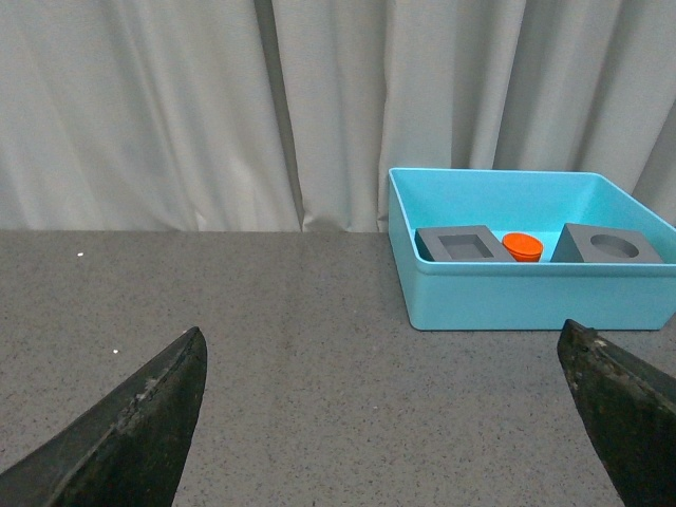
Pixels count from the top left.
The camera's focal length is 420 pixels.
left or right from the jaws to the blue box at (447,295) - Right
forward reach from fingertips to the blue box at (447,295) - 288 millimetres
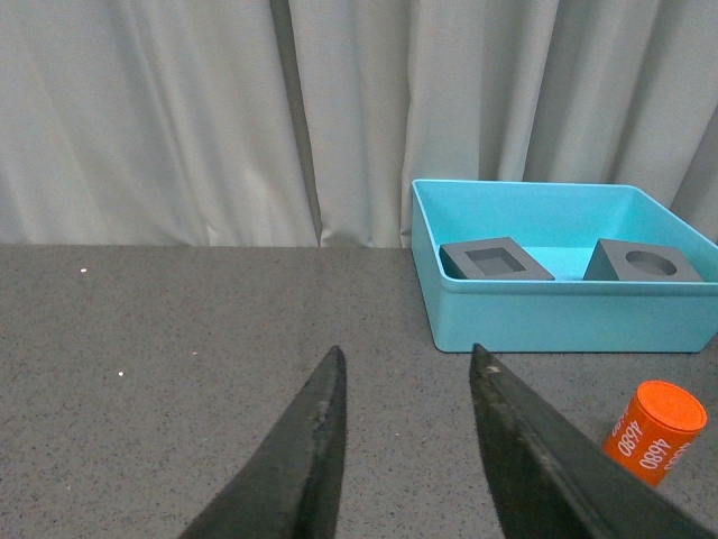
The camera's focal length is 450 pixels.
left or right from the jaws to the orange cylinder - Right
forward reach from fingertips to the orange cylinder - 148 millimetres
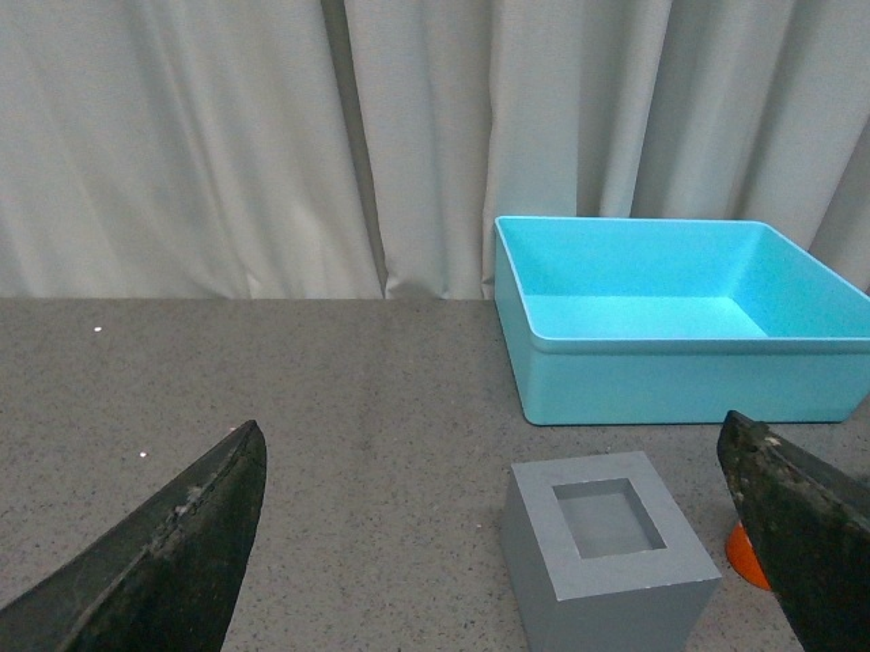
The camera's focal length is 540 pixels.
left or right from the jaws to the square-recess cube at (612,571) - Right
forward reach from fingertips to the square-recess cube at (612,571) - 103 millimetres
